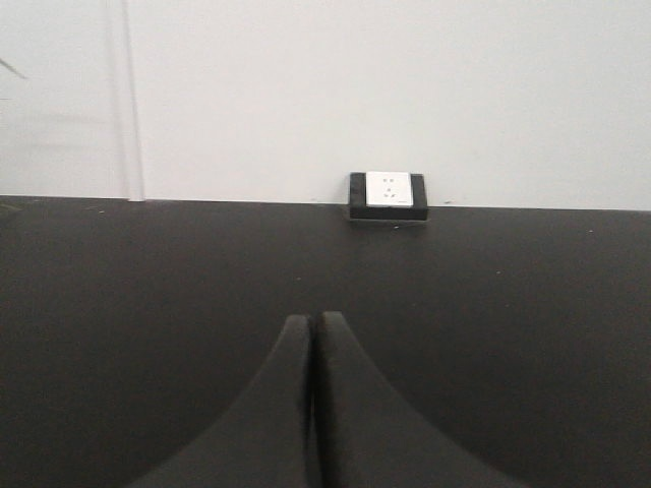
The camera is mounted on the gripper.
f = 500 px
How far apart are the point at (486, 54) and the point at (435, 299) in real space, point to point (m)? Round it. Just the number.
Answer:
0.50
does the point at (486, 54) exceed 0.4 m in distance from the camera
Answer yes or no.
Answer:
yes
In terms of distance to the camera, which is greater: the point at (41, 364) or the point at (290, 56)?
Answer:
point at (290, 56)
Checking: how far is the point at (435, 299) from my camera right now (m)? Round it. Just the number.
Answer:
0.65
